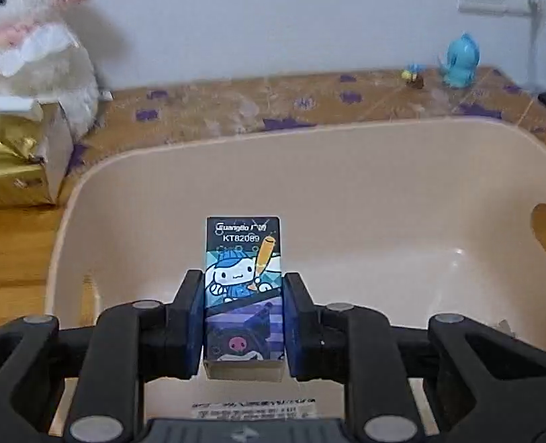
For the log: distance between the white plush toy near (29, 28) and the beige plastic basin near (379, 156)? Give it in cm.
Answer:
My estimate is 36.9 cm.
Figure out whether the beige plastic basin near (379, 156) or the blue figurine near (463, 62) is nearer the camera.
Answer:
That would be the beige plastic basin.
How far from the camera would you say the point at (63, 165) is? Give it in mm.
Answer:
458 mm from the camera.
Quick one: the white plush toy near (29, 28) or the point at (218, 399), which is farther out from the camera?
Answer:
The white plush toy near (29, 28) is further.
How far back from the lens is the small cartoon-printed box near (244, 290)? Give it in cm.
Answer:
Roughly 14.3 cm.
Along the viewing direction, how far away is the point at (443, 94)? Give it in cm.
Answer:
I'd estimate 61.2 cm.
